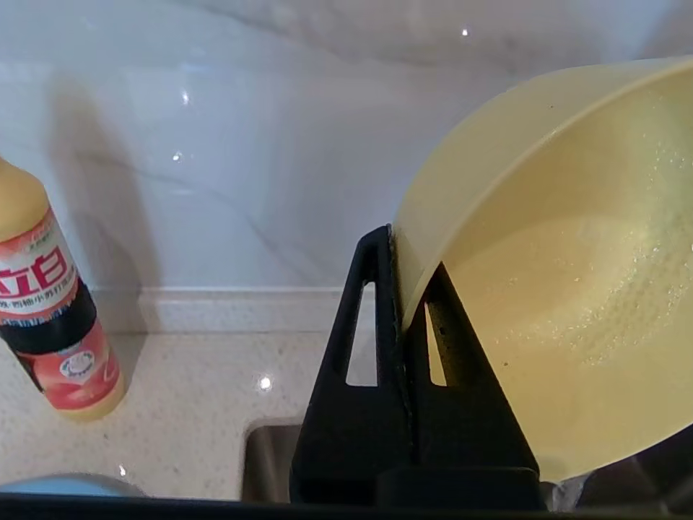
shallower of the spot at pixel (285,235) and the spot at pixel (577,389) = The spot at pixel (577,389)
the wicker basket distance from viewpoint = Not in this picture
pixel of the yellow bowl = (605,274)
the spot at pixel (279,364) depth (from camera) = 46.6cm
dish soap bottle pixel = (24,274)
